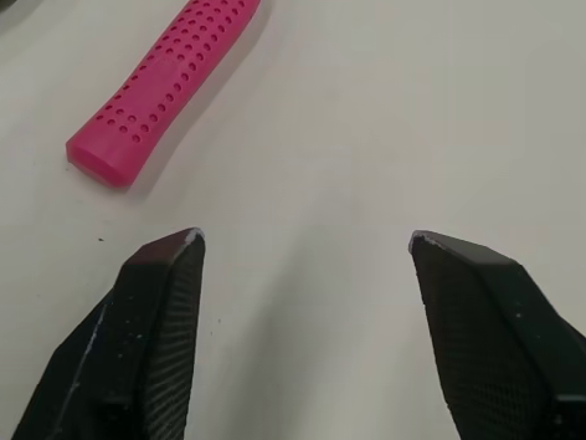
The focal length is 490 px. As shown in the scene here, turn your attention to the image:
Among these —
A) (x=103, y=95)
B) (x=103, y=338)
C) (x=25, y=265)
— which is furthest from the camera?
(x=103, y=95)

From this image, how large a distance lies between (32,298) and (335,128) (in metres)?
0.112

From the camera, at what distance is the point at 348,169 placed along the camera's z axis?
0.170 m

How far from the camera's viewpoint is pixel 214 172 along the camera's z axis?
0.158 meters

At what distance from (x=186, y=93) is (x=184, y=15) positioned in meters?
0.028

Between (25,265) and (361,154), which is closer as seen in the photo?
(25,265)

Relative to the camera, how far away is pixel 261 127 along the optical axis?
0.548 feet

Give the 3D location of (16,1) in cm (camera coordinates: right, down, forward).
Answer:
(-9.5, -7.5, 15.9)

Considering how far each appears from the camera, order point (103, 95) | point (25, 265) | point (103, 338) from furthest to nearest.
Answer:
point (103, 95)
point (25, 265)
point (103, 338)

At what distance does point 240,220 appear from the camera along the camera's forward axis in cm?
15.5

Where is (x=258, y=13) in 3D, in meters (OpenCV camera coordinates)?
(-0.013, -0.078, 0.180)

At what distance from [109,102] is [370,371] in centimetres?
11.4

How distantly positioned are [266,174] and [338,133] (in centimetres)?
3.2

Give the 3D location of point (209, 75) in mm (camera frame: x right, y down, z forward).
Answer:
(-29, -50, 166)

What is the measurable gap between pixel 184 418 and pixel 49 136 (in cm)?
10.6

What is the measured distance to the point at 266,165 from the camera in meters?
0.163

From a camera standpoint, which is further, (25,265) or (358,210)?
(358,210)

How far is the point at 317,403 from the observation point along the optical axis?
14.2 centimetres

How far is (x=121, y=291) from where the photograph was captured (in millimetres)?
70

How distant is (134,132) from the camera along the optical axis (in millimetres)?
145

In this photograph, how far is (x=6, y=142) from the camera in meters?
0.146

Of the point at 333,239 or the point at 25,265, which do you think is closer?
the point at 25,265

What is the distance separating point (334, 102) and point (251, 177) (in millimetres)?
44
